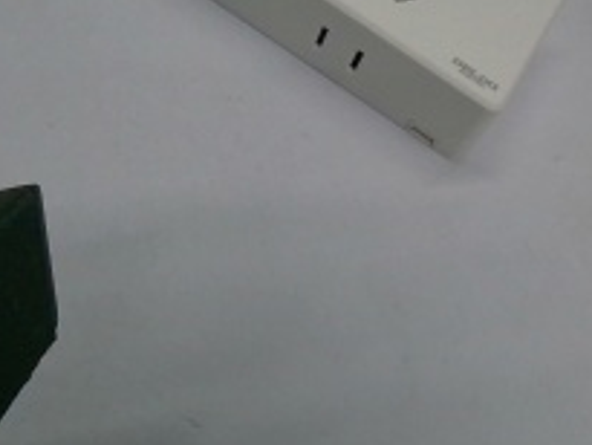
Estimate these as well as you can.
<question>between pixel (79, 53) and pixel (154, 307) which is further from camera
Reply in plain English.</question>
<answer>Pixel (79, 53) sits farther back.</answer>
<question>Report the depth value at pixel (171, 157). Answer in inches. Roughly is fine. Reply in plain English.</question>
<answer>Its depth is about 6 in.</answer>
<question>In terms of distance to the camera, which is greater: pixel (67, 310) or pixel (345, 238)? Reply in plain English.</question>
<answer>My answer is pixel (345, 238).</answer>
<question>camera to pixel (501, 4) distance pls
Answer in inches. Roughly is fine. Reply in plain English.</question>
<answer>Roughly 8 in from the viewpoint.</answer>
